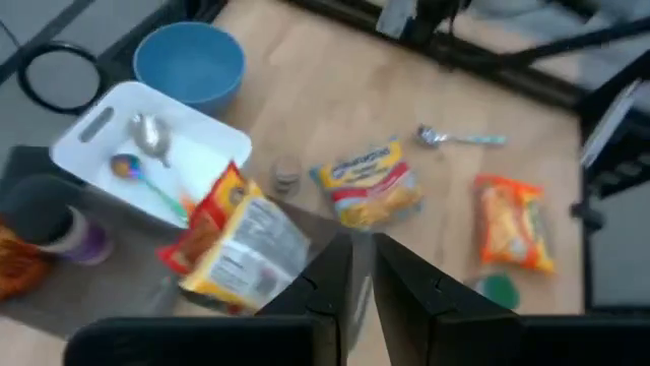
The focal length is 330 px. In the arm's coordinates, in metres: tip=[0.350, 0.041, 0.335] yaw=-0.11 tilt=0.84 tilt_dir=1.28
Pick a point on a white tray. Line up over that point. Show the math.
White tray: pixel (208, 142)
Spot straight below the gripper: (283, 324)
Error right in the picture: about -0.122 m
Error up in the picture: about 0.236 m
Picture right, in the arm's axes = (cos(yaw), sin(yaw)) = (cos(-0.11), sin(-0.11)) = (0.994, -0.110)
Picture up, in the arm's axes = (-sin(yaw), cos(yaw)) = (0.110, 0.994)
Move = error right * picture right + error up * picture up = -0.122 * (0.994, -0.110) + 0.236 * (0.110, 0.994) = (-0.095, 0.248) m
Goal = tip + move = (0.350, 0.041) + (-0.095, 0.248) = (0.255, 0.289) m
Distance to move = sqrt((-0.095)^2 + 0.248^2) = 0.266 m
Lined up before the move (within 0.02 m)? 0.266 >= 0.02, so no
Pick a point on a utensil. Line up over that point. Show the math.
Utensil: pixel (125, 162)
Spot straight below the gripper: (283, 324)
Error right in the picture: about -0.225 m
Error up in the picture: about 0.197 m
Picture right, in the arm's axes = (cos(yaw), sin(yaw)) = (cos(-0.11), sin(-0.11)) = (0.994, -0.110)
Picture up, in the arm's axes = (-sin(yaw), cos(yaw)) = (0.110, 0.994)
Move = error right * picture right + error up * picture up = -0.225 * (0.994, -0.110) + 0.197 * (0.110, 0.994) = (-0.202, 0.221) m
Goal = tip + move = (0.350, 0.041) + (-0.202, 0.221) = (0.148, 0.262) m
Distance to move = sqrt((-0.202)^2 + 0.221^2) = 0.299 m
Lined up before the move (within 0.02 m)? 0.299 >= 0.02, so no
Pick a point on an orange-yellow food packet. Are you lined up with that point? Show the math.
Orange-yellow food packet: pixel (513, 238)
Spot straight below the gripper: (283, 324)
Error right in the picture: about 0.315 m
Error up in the picture: about 0.112 m
Picture right, in the arm's axes = (cos(yaw), sin(yaw)) = (cos(-0.11), sin(-0.11)) = (0.994, -0.110)
Picture up, in the arm's axes = (-sin(yaw), cos(yaw)) = (0.110, 0.994)
Move = error right * picture right + error up * picture up = 0.315 * (0.994, -0.110) + 0.112 * (0.110, 0.994) = (0.325, 0.077) m
Goal = tip + move = (0.350, 0.041) + (0.325, 0.077) = (0.675, 0.118) m
Distance to move = sqrt(0.325^2 + 0.077^2) = 0.334 m
Lined up (within 0.02 m)? 0.334 >= 0.02, so no
